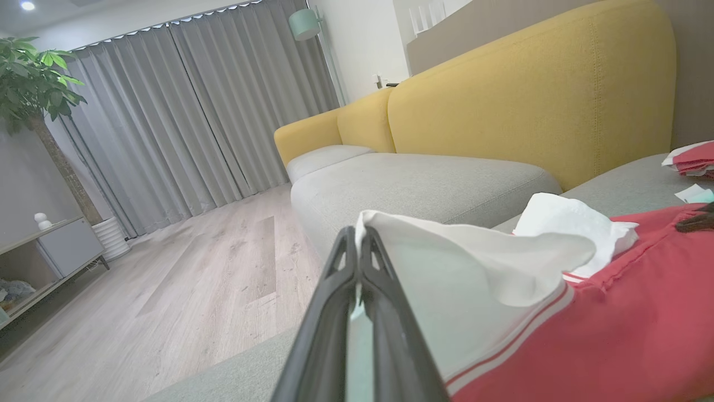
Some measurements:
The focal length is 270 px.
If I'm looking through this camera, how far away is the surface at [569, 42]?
58.1 centimeters
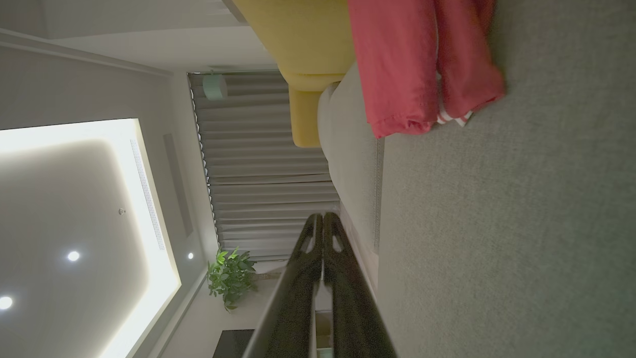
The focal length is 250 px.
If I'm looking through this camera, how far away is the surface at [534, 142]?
12.2 centimeters
